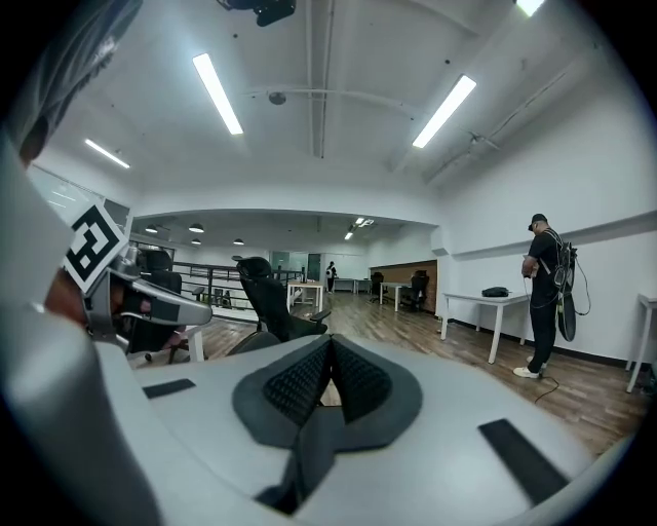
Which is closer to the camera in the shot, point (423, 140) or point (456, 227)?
point (423, 140)

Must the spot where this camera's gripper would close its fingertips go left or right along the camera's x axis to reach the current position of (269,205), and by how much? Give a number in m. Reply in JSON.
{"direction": "left", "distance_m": 1.180}

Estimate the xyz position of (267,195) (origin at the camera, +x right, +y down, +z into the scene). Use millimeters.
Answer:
(-1253, -1250, 2837)

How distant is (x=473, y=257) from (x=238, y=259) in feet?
12.09

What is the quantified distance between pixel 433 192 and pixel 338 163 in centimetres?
233.4

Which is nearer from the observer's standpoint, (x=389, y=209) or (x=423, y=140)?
(x=423, y=140)

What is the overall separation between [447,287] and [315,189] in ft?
11.60

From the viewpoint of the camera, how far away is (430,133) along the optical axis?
1522 mm

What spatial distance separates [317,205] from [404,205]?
1853mm

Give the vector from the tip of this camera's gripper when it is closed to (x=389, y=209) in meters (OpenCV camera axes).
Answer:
(1.231, -1.074, 2.898)

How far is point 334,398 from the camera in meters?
0.98

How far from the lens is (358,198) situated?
297.9 centimetres

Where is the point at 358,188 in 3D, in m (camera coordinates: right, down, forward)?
(0.587, -1.442, 3.005)

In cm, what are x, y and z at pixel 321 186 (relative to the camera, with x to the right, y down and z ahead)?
(-17.1, -144.9, 294.5)

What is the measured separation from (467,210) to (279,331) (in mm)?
3691

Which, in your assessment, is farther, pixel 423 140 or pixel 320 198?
pixel 320 198

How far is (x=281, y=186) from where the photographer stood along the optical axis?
2875mm

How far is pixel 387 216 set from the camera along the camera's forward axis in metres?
2.98

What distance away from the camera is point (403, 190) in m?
3.08

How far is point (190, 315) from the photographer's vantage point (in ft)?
0.44

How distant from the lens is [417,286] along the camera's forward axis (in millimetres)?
3629

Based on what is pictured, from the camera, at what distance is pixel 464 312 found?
2.47 meters

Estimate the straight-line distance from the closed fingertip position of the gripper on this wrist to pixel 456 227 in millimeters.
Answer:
3818

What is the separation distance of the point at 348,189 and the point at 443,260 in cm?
268.1
